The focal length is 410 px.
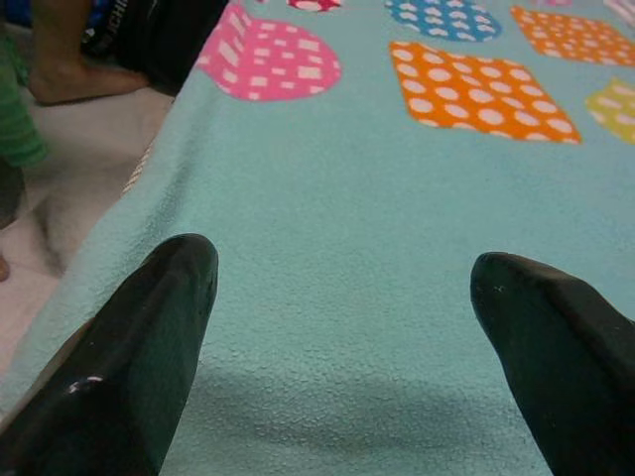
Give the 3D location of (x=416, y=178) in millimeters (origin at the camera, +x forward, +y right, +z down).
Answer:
(250, 58, -37)

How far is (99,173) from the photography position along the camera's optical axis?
0.82 metres

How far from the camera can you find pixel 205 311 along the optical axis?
9.4cm

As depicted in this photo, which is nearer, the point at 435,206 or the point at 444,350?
the point at 444,350

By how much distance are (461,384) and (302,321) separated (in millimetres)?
72

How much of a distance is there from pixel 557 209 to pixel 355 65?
0.632 feet

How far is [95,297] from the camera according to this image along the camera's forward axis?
0.17 meters

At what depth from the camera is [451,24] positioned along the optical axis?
43.9 centimetres

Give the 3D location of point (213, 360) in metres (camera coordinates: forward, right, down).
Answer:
(0.159, -0.043, 0.048)

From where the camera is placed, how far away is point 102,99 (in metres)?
0.94

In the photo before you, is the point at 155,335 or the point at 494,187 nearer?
the point at 155,335

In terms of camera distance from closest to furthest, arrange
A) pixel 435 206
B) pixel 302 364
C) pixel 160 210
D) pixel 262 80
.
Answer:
pixel 302 364 < pixel 160 210 < pixel 435 206 < pixel 262 80

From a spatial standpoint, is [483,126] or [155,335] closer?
[155,335]

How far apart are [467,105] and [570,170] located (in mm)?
90

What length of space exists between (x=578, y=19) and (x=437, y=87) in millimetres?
337

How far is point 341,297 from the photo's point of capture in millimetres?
185

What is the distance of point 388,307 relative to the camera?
18.5cm

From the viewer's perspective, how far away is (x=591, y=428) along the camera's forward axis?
2.42 inches

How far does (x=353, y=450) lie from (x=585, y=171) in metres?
0.25

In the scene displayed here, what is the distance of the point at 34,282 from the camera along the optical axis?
0.66m

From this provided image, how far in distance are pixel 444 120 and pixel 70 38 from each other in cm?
83.8

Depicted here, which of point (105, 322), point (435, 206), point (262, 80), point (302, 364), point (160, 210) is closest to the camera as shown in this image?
point (105, 322)

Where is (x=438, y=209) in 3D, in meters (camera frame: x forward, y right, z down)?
(0.233, 0.066, -0.016)
